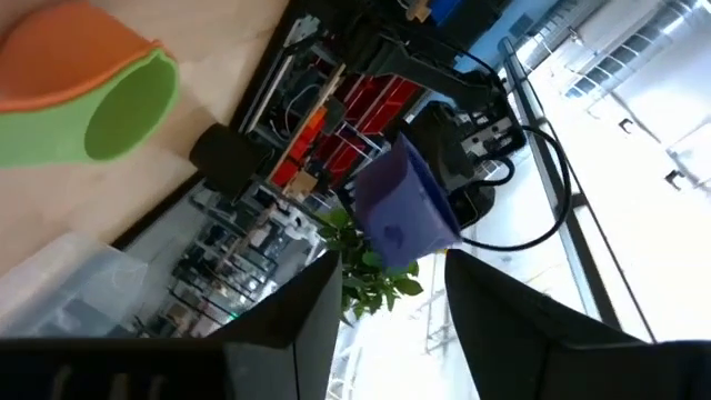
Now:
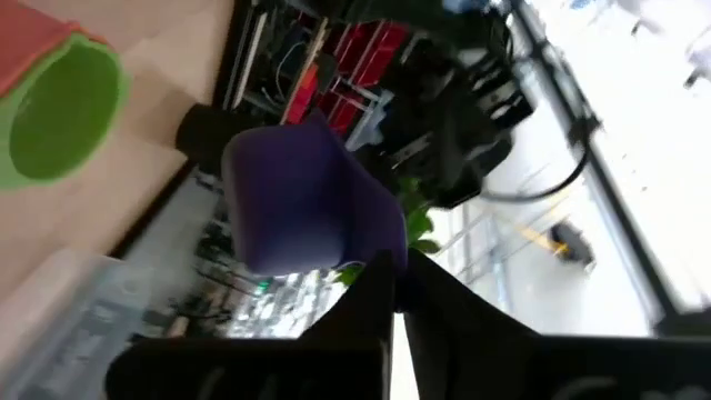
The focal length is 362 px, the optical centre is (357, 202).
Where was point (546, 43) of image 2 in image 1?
[543, 121]
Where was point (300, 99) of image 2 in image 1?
[305, 137]
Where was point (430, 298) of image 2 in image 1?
on the gripper
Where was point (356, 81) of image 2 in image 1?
[360, 129]
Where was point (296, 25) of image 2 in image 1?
[312, 68]
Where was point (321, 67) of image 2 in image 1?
[330, 110]
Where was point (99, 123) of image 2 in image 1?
[148, 122]
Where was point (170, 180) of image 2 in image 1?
[176, 189]
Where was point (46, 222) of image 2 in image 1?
[65, 204]
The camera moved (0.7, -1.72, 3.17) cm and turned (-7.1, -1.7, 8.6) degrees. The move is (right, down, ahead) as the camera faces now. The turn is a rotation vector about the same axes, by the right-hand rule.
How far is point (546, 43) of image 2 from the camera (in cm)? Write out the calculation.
In image 1: (543, 121)
Lens distortion: small
Without the rotation = (543, 121) rotated by (7.1, 1.7, -8.6) degrees = (546, 41)
Shift in y = 41 - 43 = -2 px, too small to triangulate
Depth by eye ~ 269.0 cm
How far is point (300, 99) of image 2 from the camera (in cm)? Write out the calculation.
In image 1: (305, 137)
Lens distortion: small
Without the rotation = (305, 137) rotated by (7.1, 1.7, -8.6) degrees = (302, 98)
Shift in x = 302 - 300 = 2 px, too small to triangulate
Depth by eye ~ 325.1 cm
